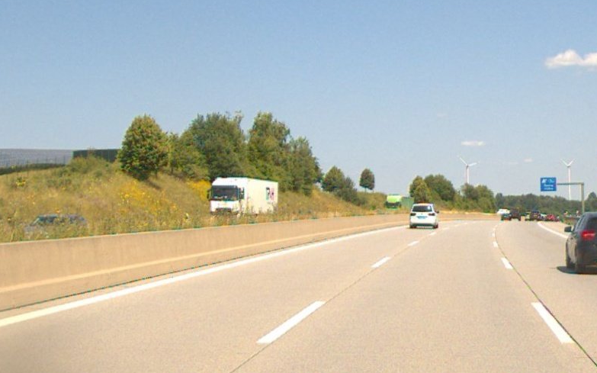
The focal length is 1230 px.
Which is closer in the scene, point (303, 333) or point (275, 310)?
point (303, 333)

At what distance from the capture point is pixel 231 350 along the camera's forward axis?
13185 millimetres

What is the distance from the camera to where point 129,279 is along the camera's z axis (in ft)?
80.7

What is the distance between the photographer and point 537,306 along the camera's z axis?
61.7 ft

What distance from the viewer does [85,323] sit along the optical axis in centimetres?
1621

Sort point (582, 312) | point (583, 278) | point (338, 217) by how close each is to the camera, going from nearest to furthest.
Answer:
point (582, 312) → point (583, 278) → point (338, 217)

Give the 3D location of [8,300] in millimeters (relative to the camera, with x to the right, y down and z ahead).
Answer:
(-4086, 1559, 18304)

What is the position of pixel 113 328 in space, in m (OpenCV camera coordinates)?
(-2.26, 1.68, 15.74)

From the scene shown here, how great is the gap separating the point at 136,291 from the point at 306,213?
33.0 meters

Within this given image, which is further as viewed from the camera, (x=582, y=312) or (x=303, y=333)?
(x=582, y=312)

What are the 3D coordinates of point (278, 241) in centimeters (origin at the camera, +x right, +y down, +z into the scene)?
(-66, 183, 4353)

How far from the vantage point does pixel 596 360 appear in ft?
39.9

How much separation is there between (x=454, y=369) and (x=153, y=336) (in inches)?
171

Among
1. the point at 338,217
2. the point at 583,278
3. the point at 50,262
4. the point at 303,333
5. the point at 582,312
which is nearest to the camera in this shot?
the point at 303,333

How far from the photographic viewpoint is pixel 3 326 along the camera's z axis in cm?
1594

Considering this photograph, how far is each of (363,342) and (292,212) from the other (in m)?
36.5

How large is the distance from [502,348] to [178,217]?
64.8 ft

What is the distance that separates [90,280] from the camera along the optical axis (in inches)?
874

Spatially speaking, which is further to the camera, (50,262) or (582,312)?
(50,262)

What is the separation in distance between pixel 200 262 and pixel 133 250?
5748 millimetres

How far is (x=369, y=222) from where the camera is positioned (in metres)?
77.5

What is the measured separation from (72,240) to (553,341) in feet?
33.9

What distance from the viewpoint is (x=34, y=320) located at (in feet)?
54.8
